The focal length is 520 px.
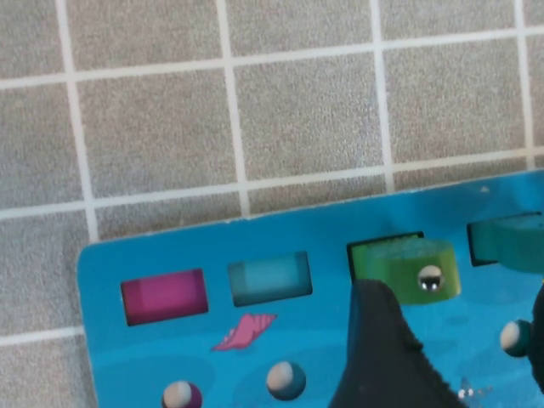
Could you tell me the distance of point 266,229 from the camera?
16.3 centimetres

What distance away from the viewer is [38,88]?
0.163 meters

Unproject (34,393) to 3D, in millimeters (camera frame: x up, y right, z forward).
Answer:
(-59, -76, 166)

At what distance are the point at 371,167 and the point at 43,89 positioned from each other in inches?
4.20

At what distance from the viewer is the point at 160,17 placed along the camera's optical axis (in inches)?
6.48

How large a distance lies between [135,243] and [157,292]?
1.7 centimetres

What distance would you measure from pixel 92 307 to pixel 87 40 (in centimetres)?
8.3

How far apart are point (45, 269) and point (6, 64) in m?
0.066

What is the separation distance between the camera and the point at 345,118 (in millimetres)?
168

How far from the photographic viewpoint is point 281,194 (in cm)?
16.8

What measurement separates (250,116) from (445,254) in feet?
0.244

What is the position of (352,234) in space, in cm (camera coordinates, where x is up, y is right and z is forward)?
(-0.8, 2.5, 16.5)

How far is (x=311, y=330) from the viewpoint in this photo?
16.5 centimetres

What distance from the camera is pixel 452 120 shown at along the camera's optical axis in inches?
6.73

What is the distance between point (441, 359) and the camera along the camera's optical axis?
17.0 cm

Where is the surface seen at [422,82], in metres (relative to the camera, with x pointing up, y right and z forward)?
(0.041, 0.049, 0.170)

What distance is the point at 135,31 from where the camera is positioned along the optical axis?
16.4 cm

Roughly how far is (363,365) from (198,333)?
9.6 cm
